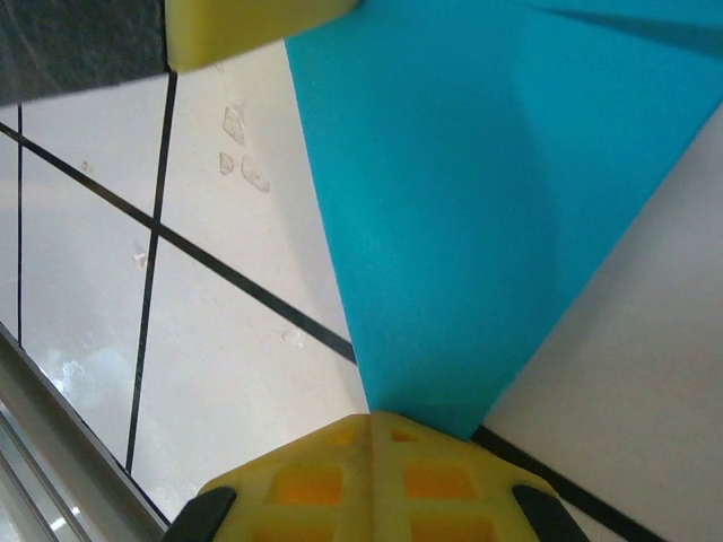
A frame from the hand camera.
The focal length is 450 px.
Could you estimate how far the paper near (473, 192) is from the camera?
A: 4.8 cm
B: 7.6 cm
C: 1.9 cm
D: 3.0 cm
B: 7.6 cm
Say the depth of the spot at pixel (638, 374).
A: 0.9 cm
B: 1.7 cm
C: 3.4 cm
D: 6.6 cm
D: 6.6 cm
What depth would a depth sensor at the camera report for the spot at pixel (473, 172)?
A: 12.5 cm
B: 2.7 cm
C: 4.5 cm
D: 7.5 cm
D: 7.5 cm
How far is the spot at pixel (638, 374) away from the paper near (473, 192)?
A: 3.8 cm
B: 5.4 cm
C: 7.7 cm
A: 3.8 cm
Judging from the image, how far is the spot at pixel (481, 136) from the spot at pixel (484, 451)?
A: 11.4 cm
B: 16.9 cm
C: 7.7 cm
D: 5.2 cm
D: 5.2 cm
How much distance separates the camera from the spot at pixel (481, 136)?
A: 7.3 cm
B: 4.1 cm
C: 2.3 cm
A: 7.3 cm
